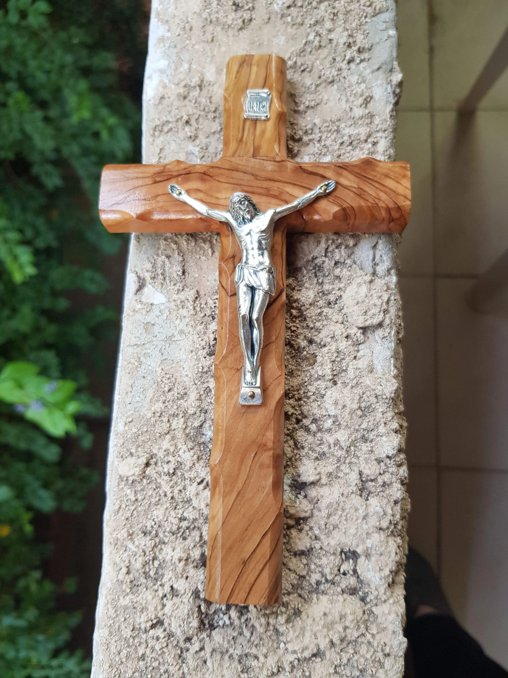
Prompt: Determine whether the cross horizontal beam at pixel <267, 187> is positioned at a distance of less than 15 centimeters from the camera. (yes/no)
Response: no

Prompt: Determine whether the wooden crucifix at pixel <257, 295> is positioned at a distance of less than 50 centimeters from the camera. (yes/no)
Response: yes

Prompt: Determine whether the silver jesus figure at pixel <252, 268> is positioned at a distance of less than 36 centimeters from the camera. (yes/no)
Response: yes

Prompt: Determine whether pixel <5, 22> is positioned at a distance of less than 15 centimeters from the camera. (yes/no)
Response: no

Prompt: Determine whether pixel <315, 79> is positioned at a distance of less than 20 centimeters from the camera. (yes/no)
Response: no

Prompt: Determine whether pixel <187, 236> is positioned at a distance of less than 70 centimeters from the camera. (yes/no)
Response: yes

